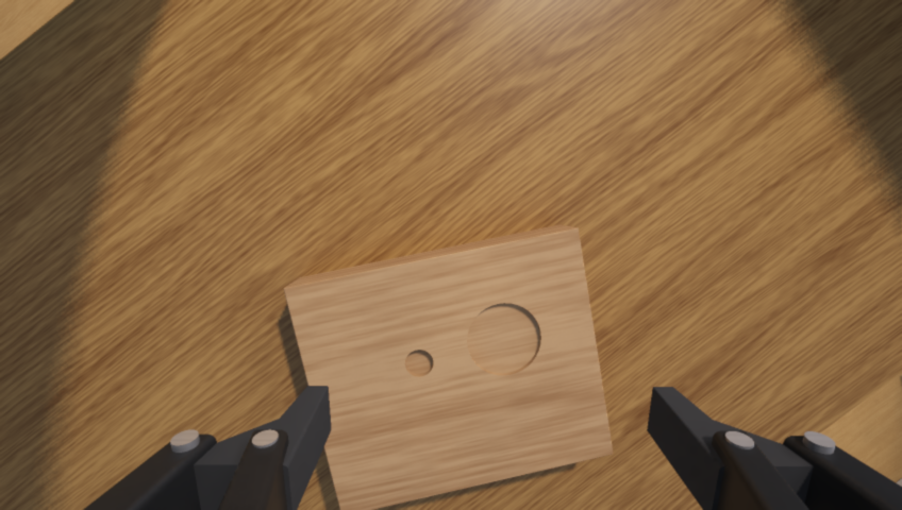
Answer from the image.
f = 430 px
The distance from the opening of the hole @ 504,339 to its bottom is 4 mm.
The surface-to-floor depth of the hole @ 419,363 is 4 mm.
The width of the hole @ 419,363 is 17 mm.
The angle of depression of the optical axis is 82 deg.
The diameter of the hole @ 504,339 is 45 mm.
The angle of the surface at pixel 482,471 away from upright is 90 deg.
